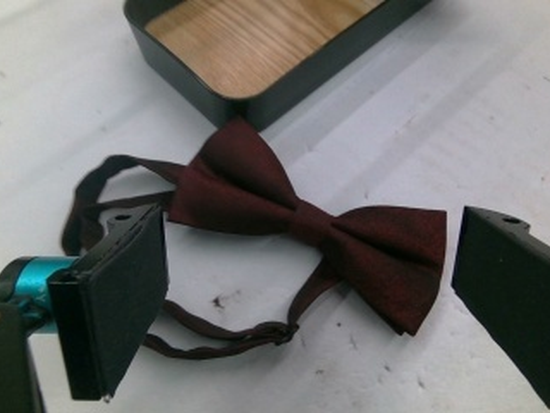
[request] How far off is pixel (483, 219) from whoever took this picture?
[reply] 8.7 cm
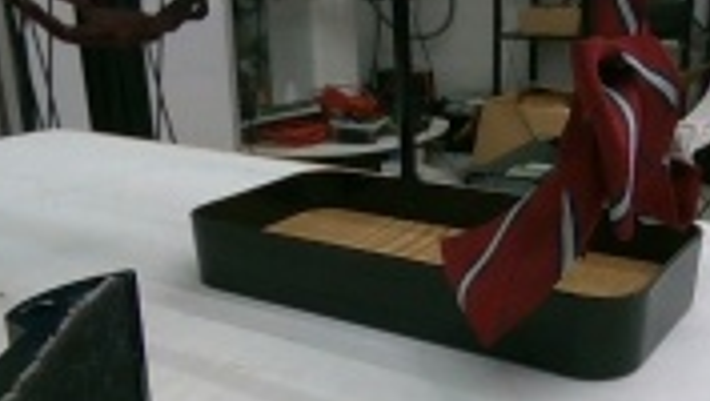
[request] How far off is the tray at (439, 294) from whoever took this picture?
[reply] 30.4 cm
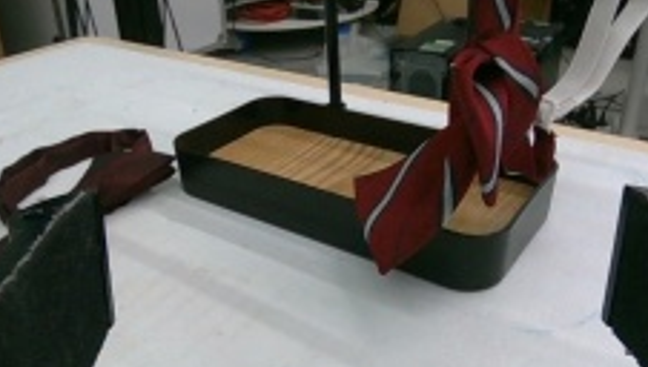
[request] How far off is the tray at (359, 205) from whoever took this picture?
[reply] 28.3 cm
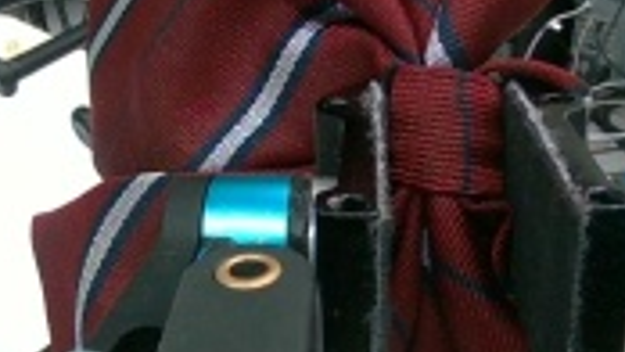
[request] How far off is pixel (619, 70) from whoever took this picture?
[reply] 163.8 cm
